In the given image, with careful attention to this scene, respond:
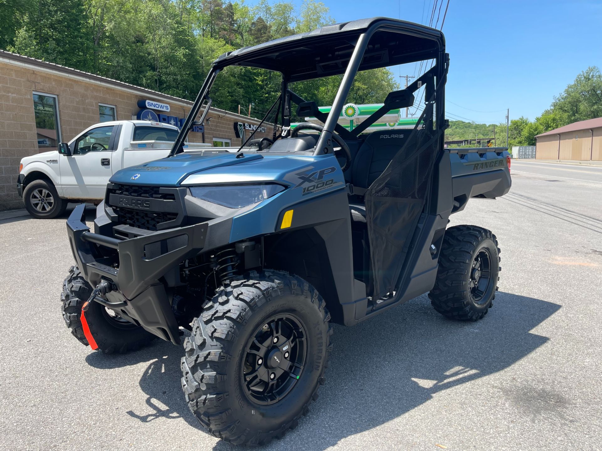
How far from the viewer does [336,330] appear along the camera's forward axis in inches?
154

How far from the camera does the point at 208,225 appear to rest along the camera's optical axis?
2.22 metres

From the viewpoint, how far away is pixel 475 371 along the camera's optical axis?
318 centimetres

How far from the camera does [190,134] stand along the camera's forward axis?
1842cm

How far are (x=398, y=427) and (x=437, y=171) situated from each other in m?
2.02

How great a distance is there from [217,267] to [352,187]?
4.01 ft

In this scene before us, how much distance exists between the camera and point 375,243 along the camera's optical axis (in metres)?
3.02

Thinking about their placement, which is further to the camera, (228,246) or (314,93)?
(314,93)

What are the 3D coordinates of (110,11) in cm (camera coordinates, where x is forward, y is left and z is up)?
(4138, 1802, 2030)

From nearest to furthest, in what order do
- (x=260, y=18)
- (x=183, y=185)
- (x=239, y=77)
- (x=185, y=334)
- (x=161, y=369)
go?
(x=183, y=185) → (x=161, y=369) → (x=185, y=334) → (x=239, y=77) → (x=260, y=18)

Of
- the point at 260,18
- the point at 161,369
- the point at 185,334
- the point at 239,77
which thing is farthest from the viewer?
the point at 260,18

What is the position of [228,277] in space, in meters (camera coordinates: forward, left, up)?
(2.45, 0.41, -0.29)

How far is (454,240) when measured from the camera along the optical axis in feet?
13.1

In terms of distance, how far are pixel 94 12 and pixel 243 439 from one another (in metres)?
47.7

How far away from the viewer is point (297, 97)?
421 cm

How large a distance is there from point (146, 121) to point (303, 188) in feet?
26.9

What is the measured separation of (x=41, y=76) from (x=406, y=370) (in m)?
13.3

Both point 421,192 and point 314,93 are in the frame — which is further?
point 314,93

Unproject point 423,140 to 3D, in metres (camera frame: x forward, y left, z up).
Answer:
(3.49, -0.98, 0.68)

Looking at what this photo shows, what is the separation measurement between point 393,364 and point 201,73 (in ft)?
136

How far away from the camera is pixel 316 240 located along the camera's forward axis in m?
2.62

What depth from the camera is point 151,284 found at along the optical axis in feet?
7.48

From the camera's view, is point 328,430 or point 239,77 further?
point 239,77
